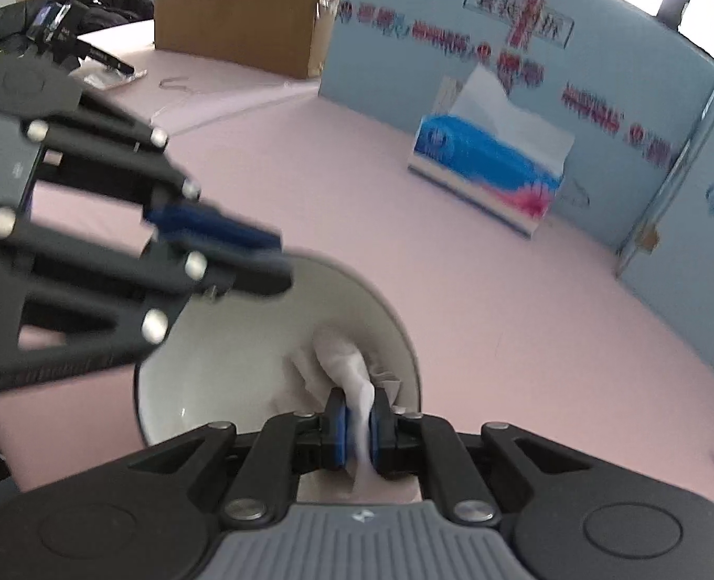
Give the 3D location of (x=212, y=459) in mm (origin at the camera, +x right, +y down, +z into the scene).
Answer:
(-31, 36, 73)

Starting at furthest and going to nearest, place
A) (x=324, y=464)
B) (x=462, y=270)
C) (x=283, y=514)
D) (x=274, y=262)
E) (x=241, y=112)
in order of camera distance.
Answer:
(x=241, y=112) → (x=462, y=270) → (x=274, y=262) → (x=324, y=464) → (x=283, y=514)

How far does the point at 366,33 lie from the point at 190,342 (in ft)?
1.591

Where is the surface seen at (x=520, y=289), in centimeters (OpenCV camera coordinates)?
(13.8, -0.1, 30.9)

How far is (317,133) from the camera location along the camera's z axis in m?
0.433

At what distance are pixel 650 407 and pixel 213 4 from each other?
862mm

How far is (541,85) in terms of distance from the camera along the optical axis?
36.9 centimetres

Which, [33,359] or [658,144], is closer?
[33,359]

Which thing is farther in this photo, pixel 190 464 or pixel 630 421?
pixel 630 421

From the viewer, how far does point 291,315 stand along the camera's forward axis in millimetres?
153

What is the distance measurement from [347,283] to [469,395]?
0.393 feet

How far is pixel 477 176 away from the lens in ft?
1.210

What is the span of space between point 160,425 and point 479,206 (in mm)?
363

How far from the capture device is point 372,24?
433mm

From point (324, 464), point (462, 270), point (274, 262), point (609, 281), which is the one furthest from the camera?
point (609, 281)

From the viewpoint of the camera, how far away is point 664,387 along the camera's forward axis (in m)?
0.267

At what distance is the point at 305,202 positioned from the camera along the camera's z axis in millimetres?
324

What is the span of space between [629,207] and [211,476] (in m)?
0.490

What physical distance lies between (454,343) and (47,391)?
25.1 centimetres

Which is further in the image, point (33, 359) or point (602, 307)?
point (602, 307)

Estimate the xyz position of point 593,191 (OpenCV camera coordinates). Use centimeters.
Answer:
(28.5, -12.1, 39.6)

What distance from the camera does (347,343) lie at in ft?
0.481

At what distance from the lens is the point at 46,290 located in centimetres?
6.9
